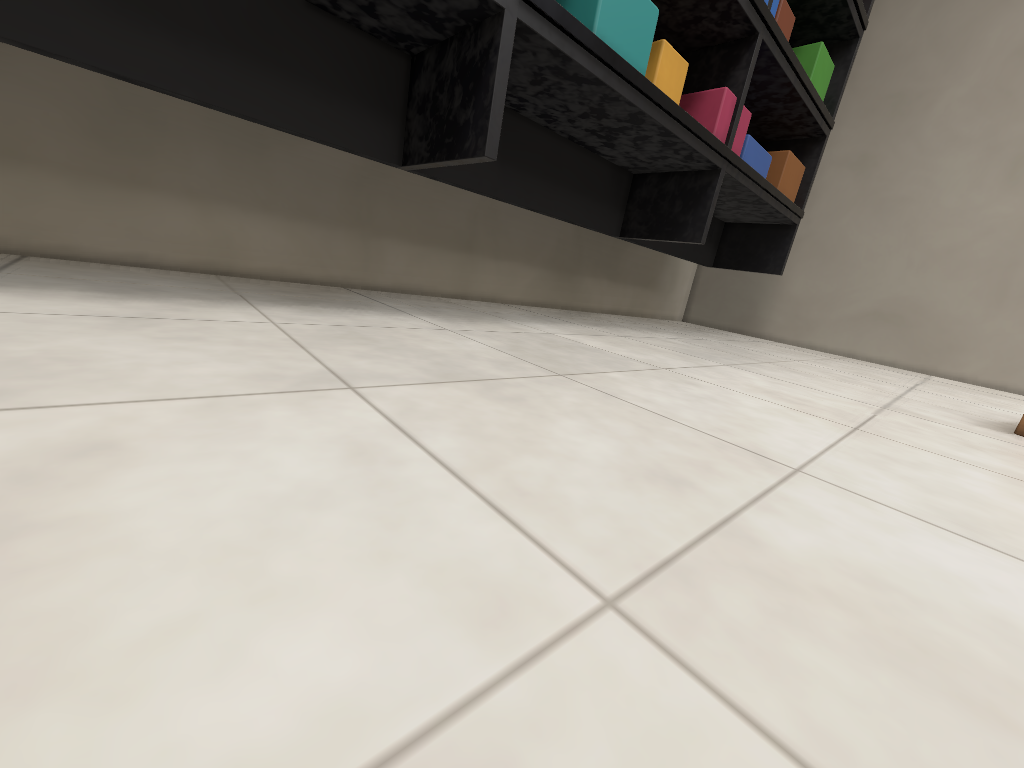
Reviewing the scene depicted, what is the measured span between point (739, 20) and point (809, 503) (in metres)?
1.51

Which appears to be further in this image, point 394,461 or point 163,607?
point 394,461

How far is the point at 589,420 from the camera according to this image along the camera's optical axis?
1.598 ft

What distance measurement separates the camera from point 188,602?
17.1 cm

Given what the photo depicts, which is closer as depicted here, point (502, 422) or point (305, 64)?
point (502, 422)

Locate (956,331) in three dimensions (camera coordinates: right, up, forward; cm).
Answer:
(217.6, 25.7, 201.3)

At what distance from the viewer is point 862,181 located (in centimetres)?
223.9

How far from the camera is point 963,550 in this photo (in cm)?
33.3

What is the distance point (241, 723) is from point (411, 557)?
0.09 meters

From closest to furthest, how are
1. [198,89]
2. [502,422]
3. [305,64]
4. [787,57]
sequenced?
[502,422] → [198,89] → [305,64] → [787,57]

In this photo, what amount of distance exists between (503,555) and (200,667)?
137mm

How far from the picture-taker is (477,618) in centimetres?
18.8

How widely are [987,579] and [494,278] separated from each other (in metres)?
1.66

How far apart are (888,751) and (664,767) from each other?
97 millimetres

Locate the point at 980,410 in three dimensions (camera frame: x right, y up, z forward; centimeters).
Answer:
(131.3, -7.4, 115.2)

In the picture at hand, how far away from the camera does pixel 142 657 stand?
148 mm

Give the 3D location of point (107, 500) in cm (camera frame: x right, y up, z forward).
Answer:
(-21.8, -6.3, 22.1)

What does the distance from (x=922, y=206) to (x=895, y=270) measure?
0.32 m

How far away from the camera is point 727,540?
287mm

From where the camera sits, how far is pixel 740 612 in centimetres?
22.1

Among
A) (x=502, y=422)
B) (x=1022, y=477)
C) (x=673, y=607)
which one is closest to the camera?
(x=673, y=607)

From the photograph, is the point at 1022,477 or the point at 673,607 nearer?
the point at 673,607

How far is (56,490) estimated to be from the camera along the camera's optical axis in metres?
0.22
